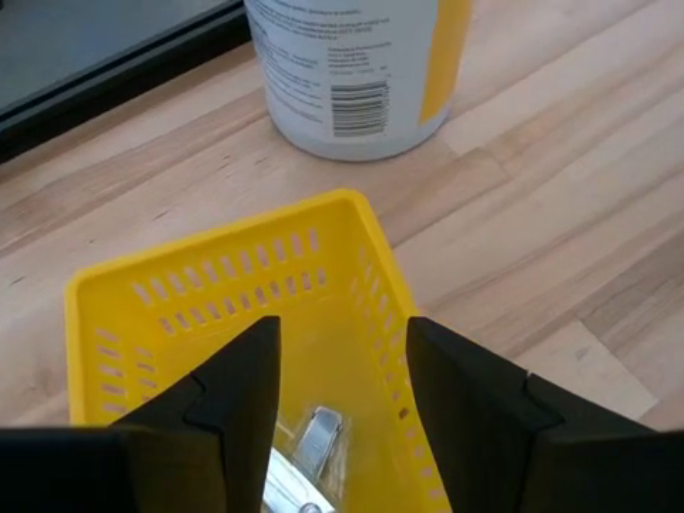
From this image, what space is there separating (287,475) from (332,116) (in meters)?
0.153

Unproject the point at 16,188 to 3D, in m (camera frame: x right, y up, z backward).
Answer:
(-0.188, 0.039, -0.249)

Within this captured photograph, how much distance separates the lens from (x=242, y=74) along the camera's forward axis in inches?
11.23

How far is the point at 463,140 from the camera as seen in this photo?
254mm

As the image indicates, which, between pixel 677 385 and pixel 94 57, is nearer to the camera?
pixel 677 385

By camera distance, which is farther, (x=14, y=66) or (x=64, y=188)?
(x=14, y=66)

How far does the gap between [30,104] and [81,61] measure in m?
0.056

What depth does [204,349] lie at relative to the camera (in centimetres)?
20.0

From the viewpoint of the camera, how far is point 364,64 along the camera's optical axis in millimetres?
191

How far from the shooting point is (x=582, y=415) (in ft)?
0.207

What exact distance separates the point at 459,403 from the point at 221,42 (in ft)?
0.935

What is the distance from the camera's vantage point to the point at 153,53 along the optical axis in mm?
272

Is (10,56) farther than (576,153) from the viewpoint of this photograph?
Yes

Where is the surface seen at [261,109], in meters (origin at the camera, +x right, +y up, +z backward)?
(-0.048, 0.087, -0.270)

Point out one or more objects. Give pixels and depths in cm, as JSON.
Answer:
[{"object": "canister", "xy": [358, 71], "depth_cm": 19.3}]

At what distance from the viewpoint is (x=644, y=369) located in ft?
0.642

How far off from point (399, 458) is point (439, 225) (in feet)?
0.357

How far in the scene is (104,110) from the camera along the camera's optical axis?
0.897ft
